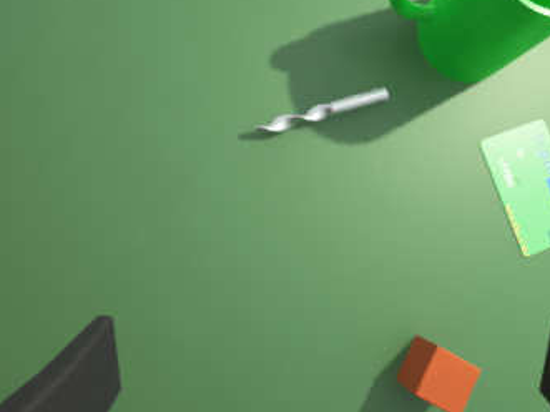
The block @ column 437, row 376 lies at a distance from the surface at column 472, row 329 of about five centimetres.
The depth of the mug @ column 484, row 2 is twenty-two centimetres.
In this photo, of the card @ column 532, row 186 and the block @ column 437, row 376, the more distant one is the card.
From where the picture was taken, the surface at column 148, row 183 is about twenty-six centimetres away.
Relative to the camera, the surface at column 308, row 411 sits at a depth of twenty-six centimetres.
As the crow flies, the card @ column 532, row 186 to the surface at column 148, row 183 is twenty-six centimetres.
